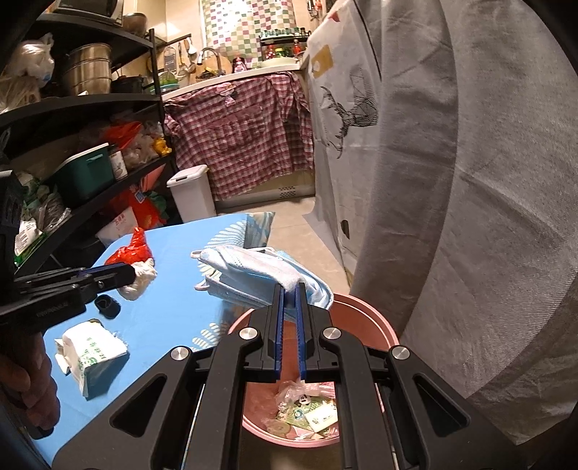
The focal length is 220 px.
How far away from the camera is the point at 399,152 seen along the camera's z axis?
0.24m

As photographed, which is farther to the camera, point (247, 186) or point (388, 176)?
point (247, 186)

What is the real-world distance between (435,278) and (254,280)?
0.25 metres

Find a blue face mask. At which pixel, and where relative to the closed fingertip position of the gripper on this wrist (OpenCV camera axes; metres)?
[253, 271], offset (-0.023, -0.016, 0.005)

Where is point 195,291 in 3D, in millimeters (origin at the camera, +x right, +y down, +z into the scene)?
(-155, 91, 341)

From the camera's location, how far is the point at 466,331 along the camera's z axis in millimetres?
165

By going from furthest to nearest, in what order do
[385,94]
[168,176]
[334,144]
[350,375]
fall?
1. [168,176]
2. [334,144]
3. [385,94]
4. [350,375]

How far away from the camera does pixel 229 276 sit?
5.65 inches

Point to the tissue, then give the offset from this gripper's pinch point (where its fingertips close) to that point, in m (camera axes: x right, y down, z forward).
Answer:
(141,278), offset (-0.132, 0.000, 0.034)

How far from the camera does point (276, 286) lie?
0.12 metres

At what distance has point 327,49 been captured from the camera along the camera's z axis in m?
0.34

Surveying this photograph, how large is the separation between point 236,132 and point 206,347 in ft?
3.71

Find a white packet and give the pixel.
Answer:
(94,358)

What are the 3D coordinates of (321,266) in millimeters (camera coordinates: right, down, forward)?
(124, 111, 831)

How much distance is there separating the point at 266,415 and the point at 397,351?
0.42 metres

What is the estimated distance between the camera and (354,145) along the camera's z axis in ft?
1.39

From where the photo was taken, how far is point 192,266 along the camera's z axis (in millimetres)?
402

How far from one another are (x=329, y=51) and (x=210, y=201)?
40.51 inches

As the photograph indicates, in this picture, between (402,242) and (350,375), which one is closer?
(350,375)

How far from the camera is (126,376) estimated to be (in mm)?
199
